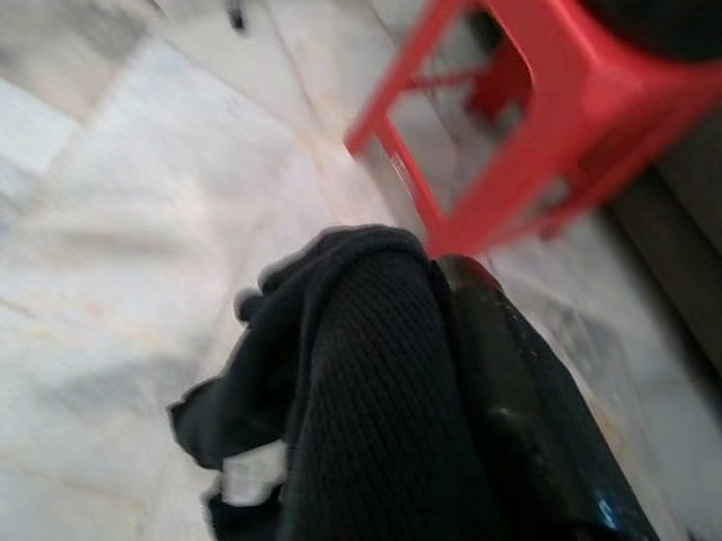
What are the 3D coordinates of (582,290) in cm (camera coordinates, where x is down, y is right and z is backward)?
(5.7, 43.6, -88.9)

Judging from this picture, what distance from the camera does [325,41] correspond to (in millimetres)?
938

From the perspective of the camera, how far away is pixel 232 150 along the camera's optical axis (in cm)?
79.3

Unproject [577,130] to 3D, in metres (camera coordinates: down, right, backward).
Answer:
(-0.137, 0.227, -0.475)

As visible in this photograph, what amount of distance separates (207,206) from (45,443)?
0.394m

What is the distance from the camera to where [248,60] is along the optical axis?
2.855 ft

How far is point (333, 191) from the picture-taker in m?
0.816

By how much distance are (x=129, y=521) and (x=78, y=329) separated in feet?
0.859

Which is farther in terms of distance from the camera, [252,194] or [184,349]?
[252,194]

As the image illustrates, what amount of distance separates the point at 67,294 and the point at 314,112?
0.518 meters

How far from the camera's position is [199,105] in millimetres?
807

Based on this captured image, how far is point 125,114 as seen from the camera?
76.5cm

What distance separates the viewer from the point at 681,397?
867 millimetres

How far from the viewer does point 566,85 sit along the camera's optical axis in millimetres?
466

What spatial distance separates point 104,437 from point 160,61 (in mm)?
636

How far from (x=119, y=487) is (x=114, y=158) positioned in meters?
0.490

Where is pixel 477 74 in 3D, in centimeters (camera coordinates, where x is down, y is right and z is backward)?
(-35.2, 22.2, -86.0)

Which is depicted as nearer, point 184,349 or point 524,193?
point 524,193

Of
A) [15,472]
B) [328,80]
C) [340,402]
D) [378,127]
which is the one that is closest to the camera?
[340,402]

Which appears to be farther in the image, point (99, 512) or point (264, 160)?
point (264, 160)

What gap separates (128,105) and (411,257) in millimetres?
848

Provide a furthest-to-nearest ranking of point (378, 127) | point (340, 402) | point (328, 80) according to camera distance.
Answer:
1. point (328, 80)
2. point (378, 127)
3. point (340, 402)

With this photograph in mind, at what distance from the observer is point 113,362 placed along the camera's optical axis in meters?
0.628
